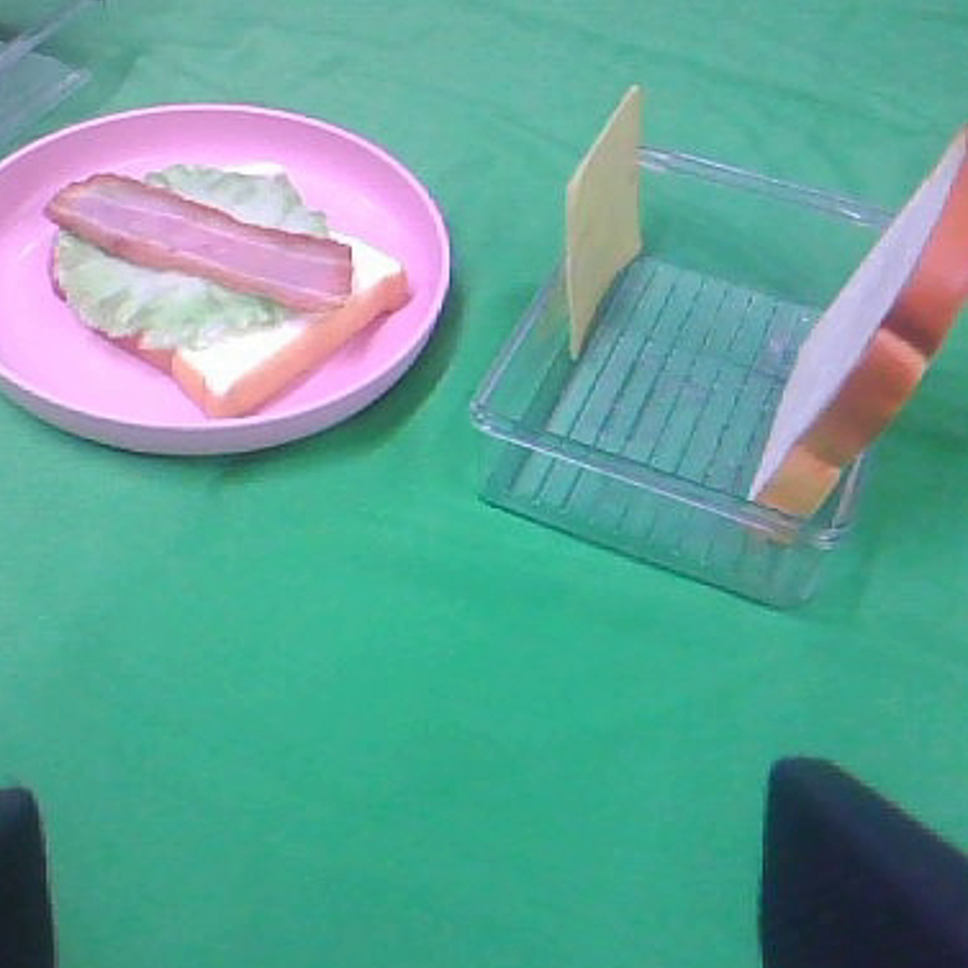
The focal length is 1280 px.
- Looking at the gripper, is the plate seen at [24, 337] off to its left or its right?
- Left
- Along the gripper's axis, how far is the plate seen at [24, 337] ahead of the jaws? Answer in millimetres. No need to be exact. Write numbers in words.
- Four hundred eight millimetres
